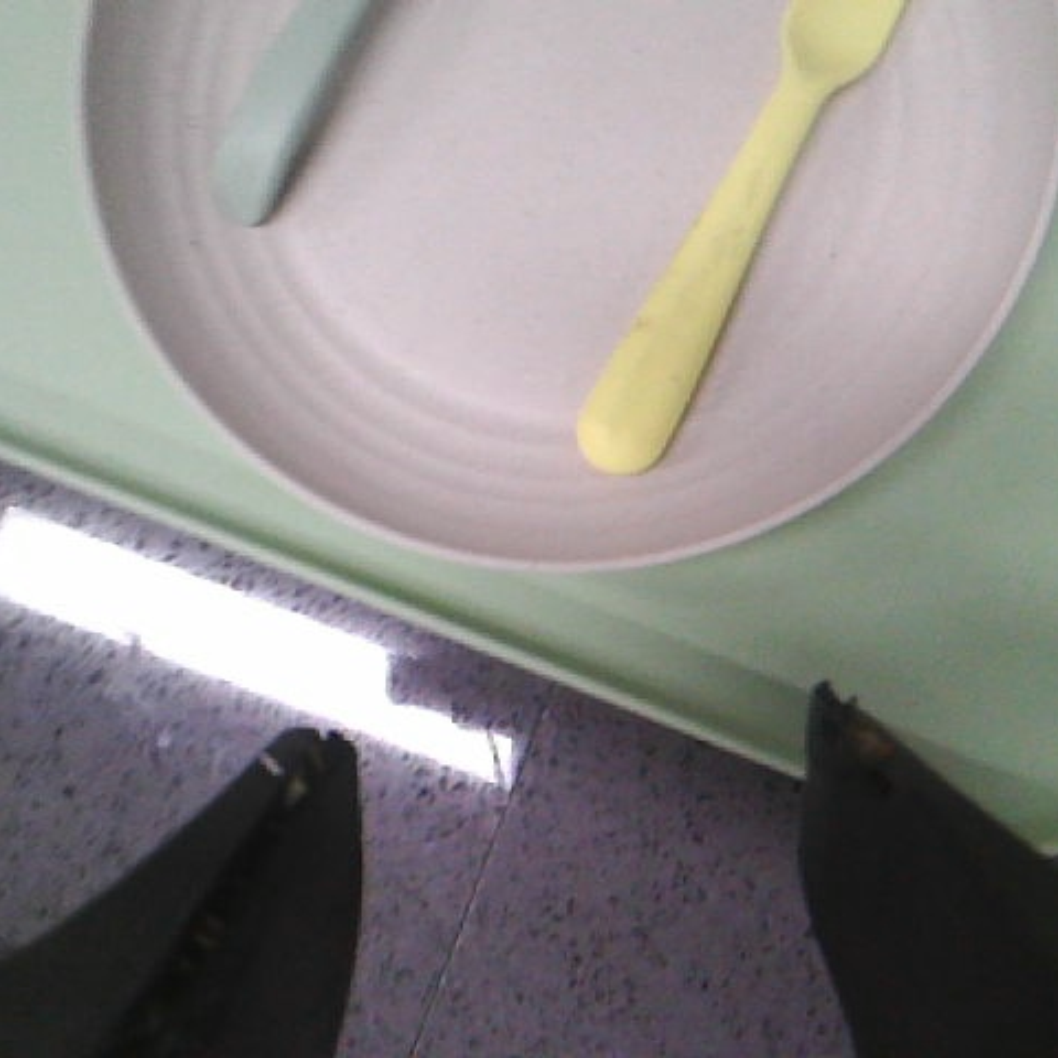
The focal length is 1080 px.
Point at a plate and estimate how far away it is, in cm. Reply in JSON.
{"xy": [400, 342], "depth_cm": 27.1}
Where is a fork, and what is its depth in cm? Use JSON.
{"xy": [832, 38], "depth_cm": 27.1}
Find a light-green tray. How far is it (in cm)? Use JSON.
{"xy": [1008, 589], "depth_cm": 27.0}
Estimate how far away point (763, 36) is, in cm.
27.6
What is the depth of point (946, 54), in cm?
27.3
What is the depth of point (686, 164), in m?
0.274
